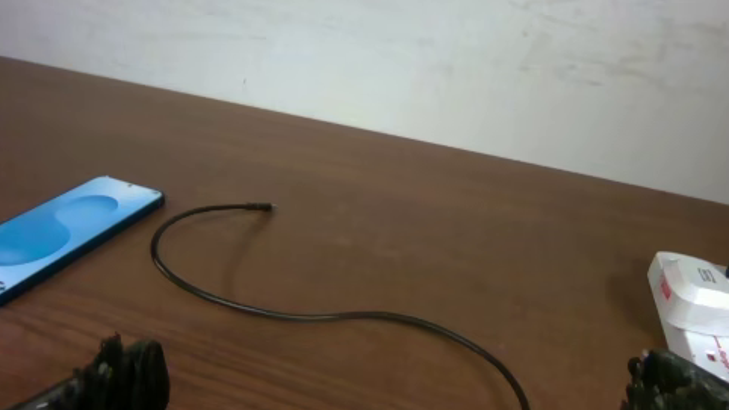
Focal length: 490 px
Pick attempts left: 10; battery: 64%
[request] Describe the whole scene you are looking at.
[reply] You are looking at a brown, wood-look tabletop against a pale wall. A flat rectangular object with a blue face is on the left, a black cord curves through the middle, and a white object with red markings sits at the right edge. Dark gripper tips show at the lower left and lower right.
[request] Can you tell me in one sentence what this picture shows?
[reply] A thin black cord lies curved across a brown tabletop, between a flat blue-faced rectangular object on the left and a white object on the right.
[request] What's the additional depth of the spot at (80, 168) compared with the point near (728, 335)?
[reply] 18.6 centimetres, approximately.
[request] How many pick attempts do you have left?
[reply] 10 attempts
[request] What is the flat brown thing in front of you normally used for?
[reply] Putting things on
[request] Does the spot at (489, 144) sit beyond the 30 centimetres mark from the camera?
[reply] Yes
[request] Is the spot at (194, 375) less than 14 centimetres out from the lens?
[reply] No
